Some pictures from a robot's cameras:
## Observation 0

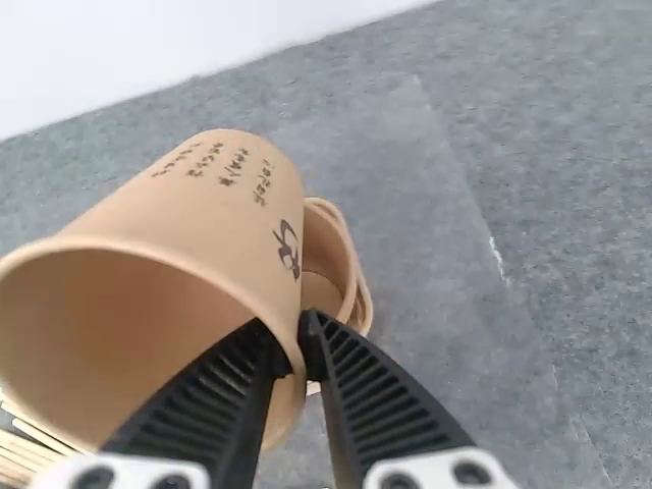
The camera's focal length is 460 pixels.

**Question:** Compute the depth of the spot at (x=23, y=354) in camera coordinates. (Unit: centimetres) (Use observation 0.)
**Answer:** About 12.7 centimeters from the camera.

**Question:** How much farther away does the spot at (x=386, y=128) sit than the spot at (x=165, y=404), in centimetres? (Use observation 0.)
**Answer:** Around 34.7 centimeters, I think.

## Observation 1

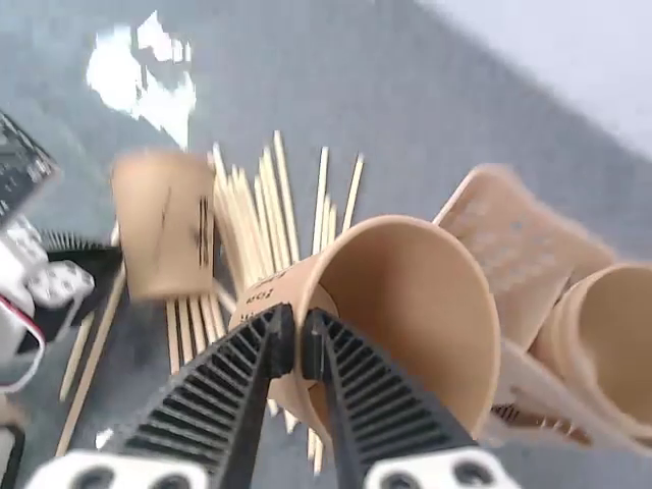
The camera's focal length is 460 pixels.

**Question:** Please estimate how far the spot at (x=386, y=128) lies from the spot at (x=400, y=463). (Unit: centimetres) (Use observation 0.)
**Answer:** Close to 39.1 centimeters.

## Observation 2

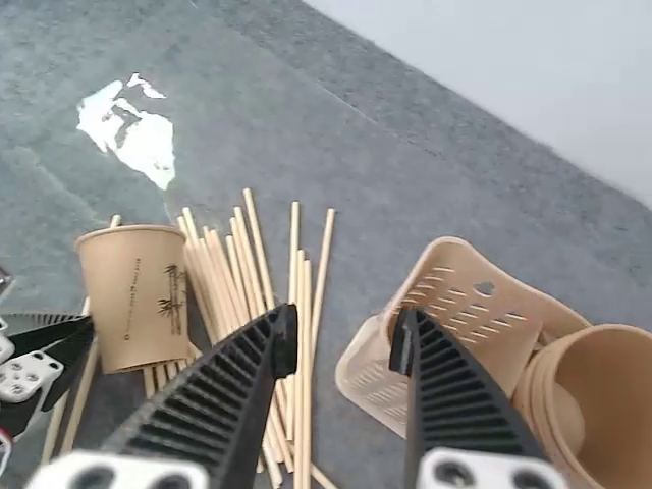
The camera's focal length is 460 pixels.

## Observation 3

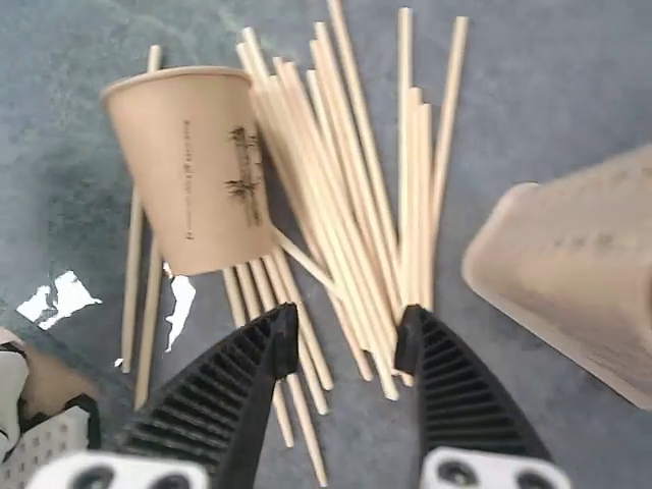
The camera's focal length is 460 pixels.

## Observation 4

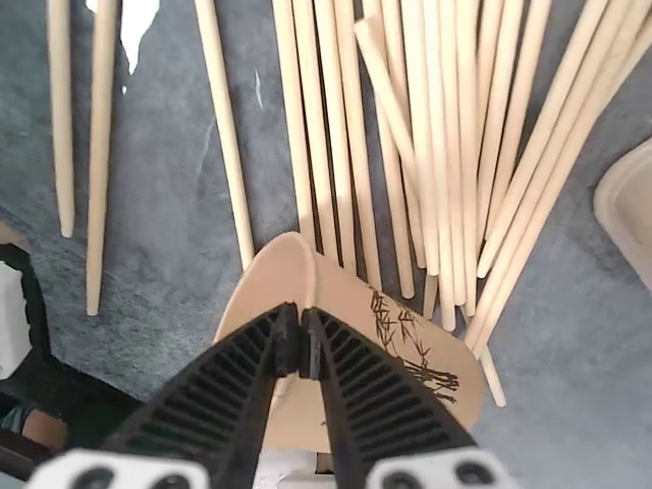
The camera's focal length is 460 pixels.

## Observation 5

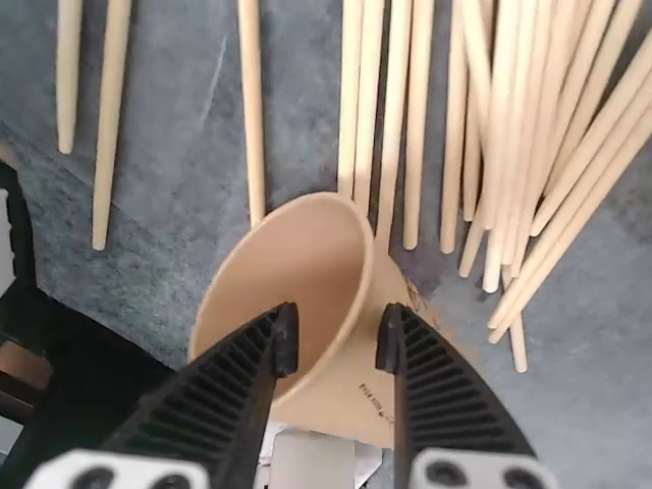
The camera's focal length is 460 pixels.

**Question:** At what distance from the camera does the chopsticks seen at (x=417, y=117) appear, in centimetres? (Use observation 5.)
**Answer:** I'd say 14.8 centimeters.

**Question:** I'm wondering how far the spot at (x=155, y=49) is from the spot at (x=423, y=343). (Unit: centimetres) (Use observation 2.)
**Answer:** Approximately 46.7 centimeters.

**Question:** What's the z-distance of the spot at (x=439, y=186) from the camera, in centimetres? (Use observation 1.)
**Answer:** Depth: 40.6 centimeters.

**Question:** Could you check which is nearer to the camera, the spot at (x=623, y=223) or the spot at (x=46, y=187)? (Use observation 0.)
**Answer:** That would be the spot at (x=623, y=223).

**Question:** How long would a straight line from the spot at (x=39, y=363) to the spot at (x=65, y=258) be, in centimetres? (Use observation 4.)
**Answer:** Somewhere around 6.9 centimeters.

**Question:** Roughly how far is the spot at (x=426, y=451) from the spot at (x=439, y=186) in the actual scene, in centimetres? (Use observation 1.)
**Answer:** Around 34.4 centimeters.

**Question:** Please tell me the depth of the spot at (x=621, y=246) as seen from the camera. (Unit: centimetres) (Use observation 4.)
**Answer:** The spot at (x=621, y=246) sits about 18.2 centimeters away.

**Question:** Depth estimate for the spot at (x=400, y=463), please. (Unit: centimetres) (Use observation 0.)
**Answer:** 7.8 centimeters.

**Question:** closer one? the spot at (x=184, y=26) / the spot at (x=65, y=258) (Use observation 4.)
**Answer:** The spot at (x=184, y=26) is nearer the lens.

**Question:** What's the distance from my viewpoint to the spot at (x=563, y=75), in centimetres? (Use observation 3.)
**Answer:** It's 26.9 centimeters away.

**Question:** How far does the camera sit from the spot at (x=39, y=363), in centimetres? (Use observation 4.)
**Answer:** Somewhere near 22.4 centimeters.

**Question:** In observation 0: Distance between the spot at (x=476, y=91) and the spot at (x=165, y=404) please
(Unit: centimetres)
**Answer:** It's about 43.1 centimeters.

